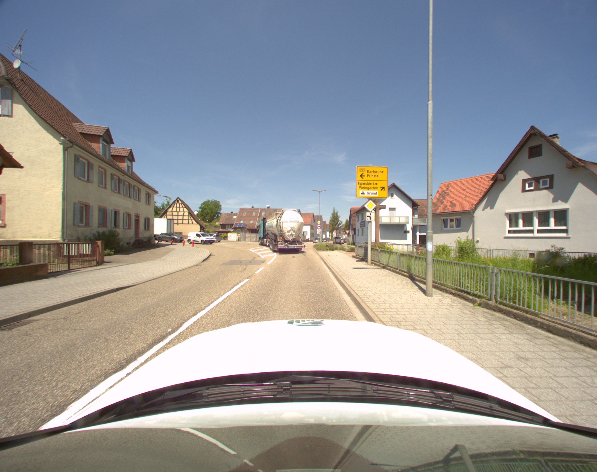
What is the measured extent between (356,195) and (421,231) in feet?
99.6

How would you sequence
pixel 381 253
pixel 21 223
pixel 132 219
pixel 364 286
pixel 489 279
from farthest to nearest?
pixel 132 219, pixel 21 223, pixel 381 253, pixel 364 286, pixel 489 279

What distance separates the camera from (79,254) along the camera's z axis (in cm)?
1305

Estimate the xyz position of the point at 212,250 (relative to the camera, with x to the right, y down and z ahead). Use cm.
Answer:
(-939, 165, 2315)

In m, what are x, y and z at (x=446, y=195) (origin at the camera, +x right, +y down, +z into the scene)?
(13.68, -3.69, 21.31)

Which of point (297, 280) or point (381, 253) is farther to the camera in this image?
point (381, 253)

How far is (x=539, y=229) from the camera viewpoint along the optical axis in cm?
1486

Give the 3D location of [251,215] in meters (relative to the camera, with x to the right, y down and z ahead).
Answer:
(-13.04, -4.90, 56.72)

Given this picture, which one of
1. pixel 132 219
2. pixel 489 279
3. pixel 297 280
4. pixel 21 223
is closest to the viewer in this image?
pixel 489 279

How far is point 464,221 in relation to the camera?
18.7m

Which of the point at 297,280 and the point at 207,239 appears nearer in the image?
the point at 297,280

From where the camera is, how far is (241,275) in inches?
347

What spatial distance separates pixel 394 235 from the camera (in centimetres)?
3051

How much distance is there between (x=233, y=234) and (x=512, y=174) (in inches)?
1706

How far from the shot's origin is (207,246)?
1237 inches

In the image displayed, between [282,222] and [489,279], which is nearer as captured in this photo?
[489,279]

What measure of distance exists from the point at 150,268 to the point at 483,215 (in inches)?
894

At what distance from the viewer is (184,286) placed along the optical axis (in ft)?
22.9

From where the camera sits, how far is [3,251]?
265 inches

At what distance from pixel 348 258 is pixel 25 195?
63.8 feet

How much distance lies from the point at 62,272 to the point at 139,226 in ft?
56.1

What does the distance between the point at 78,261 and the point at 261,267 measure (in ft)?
35.7

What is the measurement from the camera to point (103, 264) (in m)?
12.2
